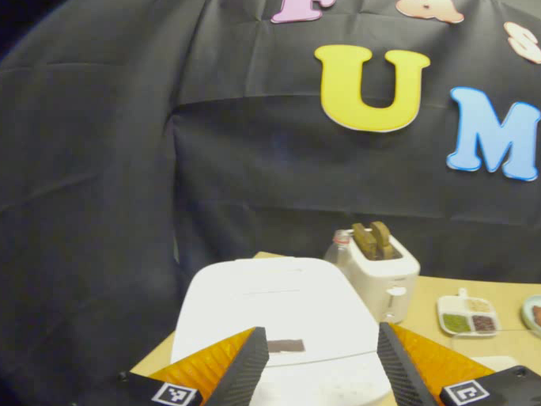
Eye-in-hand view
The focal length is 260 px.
### What's the length of the vector from point (237, 211) to point (245, 244)?
Options: 10.2 centimetres | 7.3 centimetres | 14.5 centimetres
14.5 centimetres

### How far off is point (191, 225) from point (237, 138)?
Options: 74.4 centimetres | 123.4 centimetres | 44.8 centimetres | 204.8 centimetres
44.8 centimetres

### How distant is point (476, 307) from point (425, 67)?
Options: 126.7 centimetres | 86.7 centimetres
86.7 centimetres

### Say which is more distant from the camera: point (476, 307) or point (245, 244).
Options: point (476, 307) | point (245, 244)
point (245, 244)

### Report the depth value at point (237, 211).
Options: 93.4 centimetres | 175.5 centimetres
93.4 centimetres

### whats closer to the camera point (191, 225) or point (442, 369)
Options: point (191, 225) | point (442, 369)
point (442, 369)

### Distance of point (237, 138) from the lens?
Options: 174.6 centimetres | 44.2 centimetres | 347.2 centimetres | 87.8 centimetres
87.8 centimetres

### How far is point (425, 67) from where the picture was taken?
Options: 89.1 centimetres | 60.9 centimetres
60.9 centimetres

